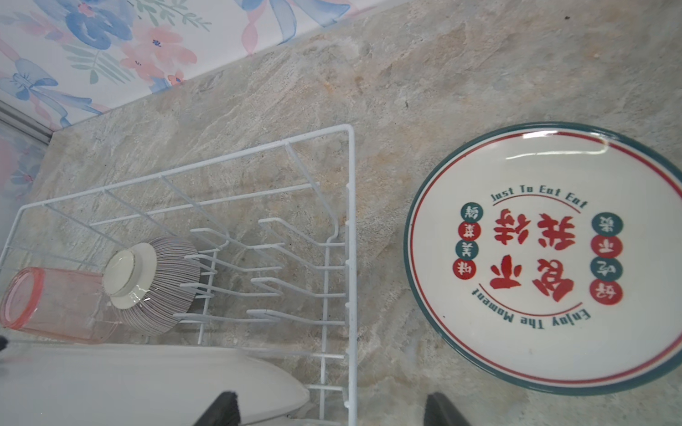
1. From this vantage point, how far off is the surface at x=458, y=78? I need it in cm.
35.5
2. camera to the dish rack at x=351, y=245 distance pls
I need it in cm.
19.7
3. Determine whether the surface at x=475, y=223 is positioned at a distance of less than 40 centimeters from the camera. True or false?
True
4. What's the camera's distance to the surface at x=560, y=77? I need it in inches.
12.4
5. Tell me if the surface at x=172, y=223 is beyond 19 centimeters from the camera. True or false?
True
